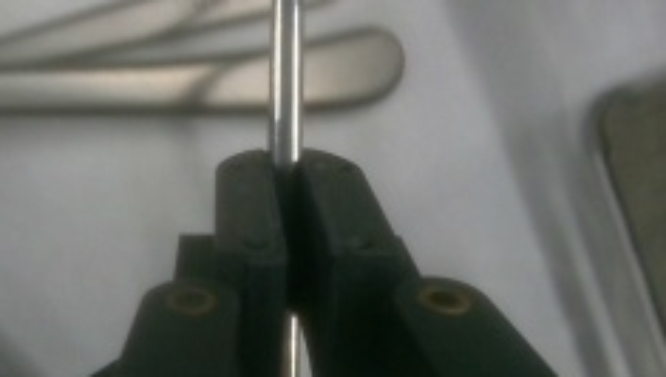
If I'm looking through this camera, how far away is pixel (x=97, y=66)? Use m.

0.125 m.

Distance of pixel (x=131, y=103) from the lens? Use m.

0.128 m.

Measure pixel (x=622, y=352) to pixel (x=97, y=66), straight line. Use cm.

14.9 cm.

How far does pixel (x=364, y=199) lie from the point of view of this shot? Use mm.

87 mm.

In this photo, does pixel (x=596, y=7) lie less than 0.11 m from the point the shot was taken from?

No.

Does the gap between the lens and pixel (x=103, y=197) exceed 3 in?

Yes.

